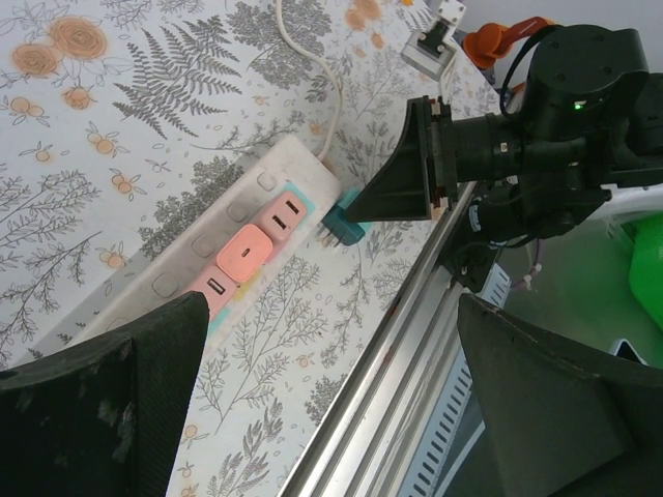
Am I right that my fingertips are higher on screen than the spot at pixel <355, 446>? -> yes
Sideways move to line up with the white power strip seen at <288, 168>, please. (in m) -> left: 0.040 m
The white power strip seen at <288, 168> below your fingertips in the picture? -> no
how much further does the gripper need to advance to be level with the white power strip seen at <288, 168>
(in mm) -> 214 mm
